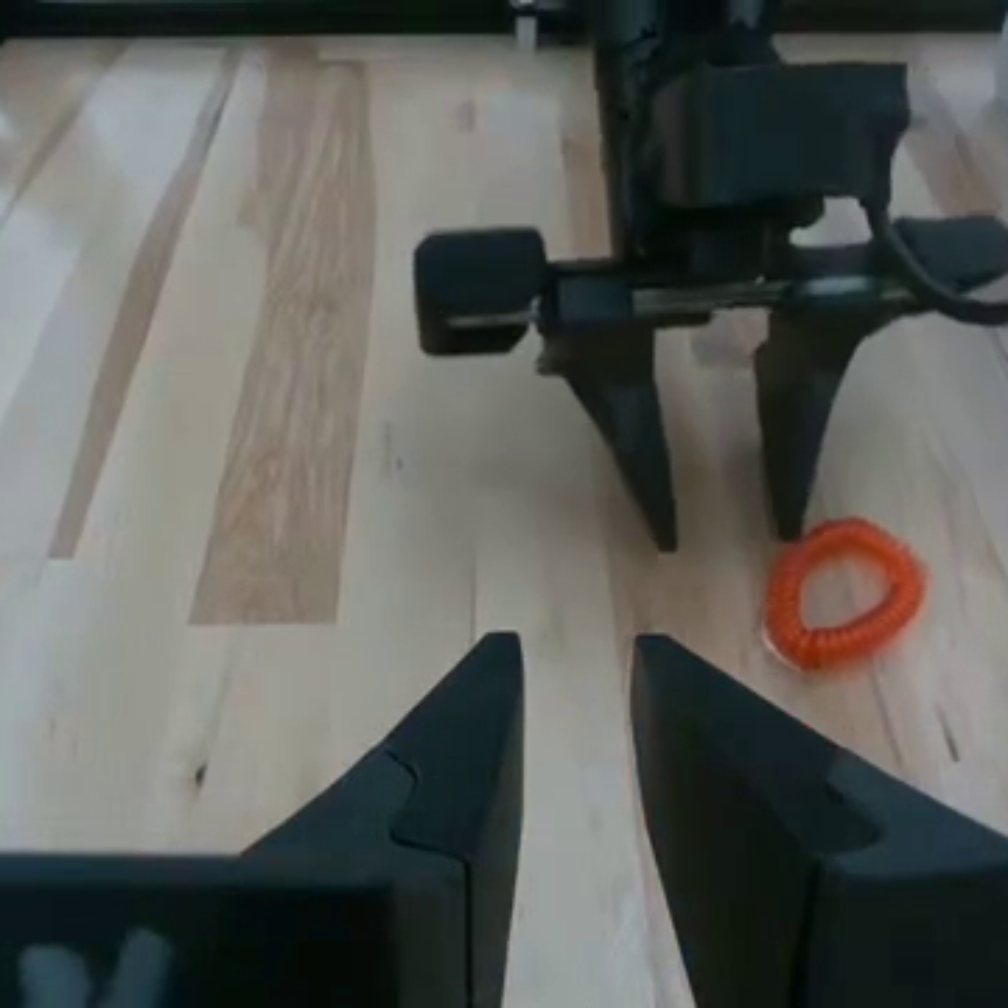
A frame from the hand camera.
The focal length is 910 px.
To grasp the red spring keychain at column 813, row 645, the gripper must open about 41 mm.
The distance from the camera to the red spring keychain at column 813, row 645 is 271 mm.
